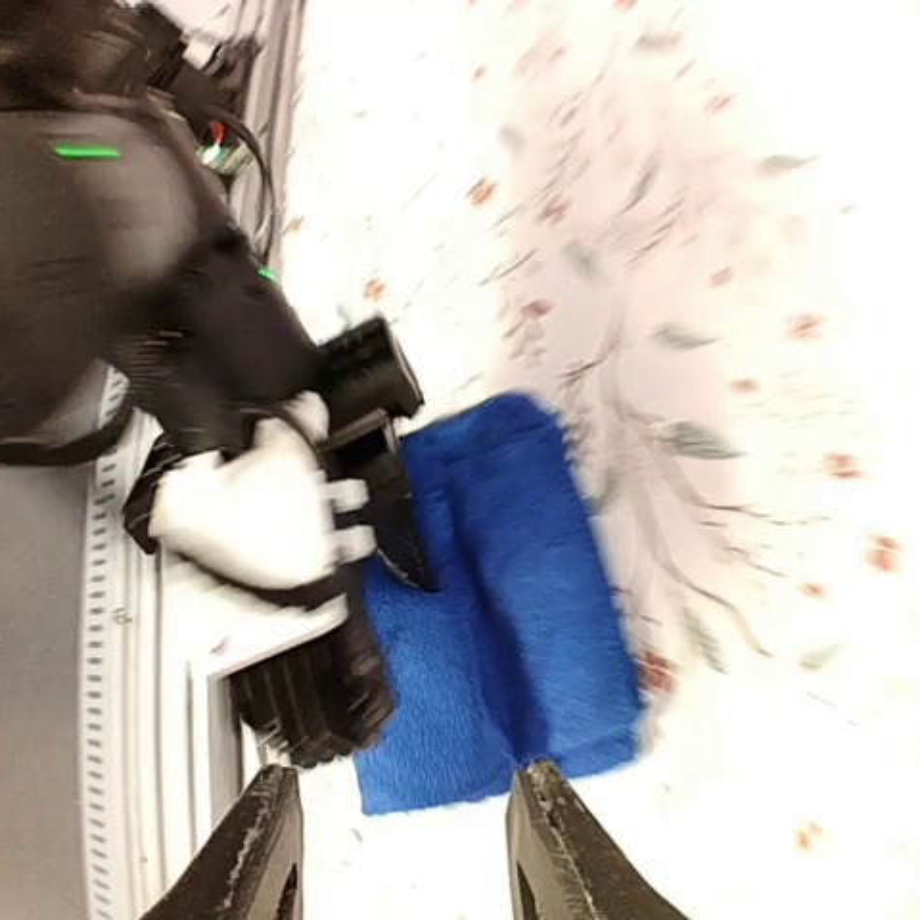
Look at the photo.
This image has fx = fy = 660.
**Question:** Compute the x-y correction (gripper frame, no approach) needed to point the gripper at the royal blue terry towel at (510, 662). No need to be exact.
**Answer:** Right by 4 centimetres, then down by 8 centimetres.

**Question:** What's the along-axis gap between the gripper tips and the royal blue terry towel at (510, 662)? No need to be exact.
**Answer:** Approx. 12 centimetres.

